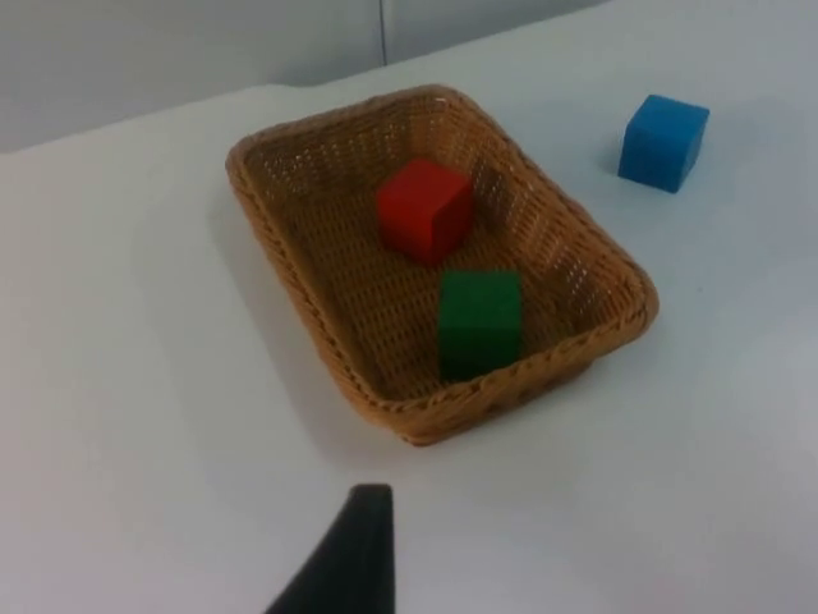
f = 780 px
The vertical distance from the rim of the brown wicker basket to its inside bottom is 56 mm.
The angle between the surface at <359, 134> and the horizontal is 76°.
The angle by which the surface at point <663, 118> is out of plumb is 89°.
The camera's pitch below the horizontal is 47°.
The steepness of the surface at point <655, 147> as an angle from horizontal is 90°.
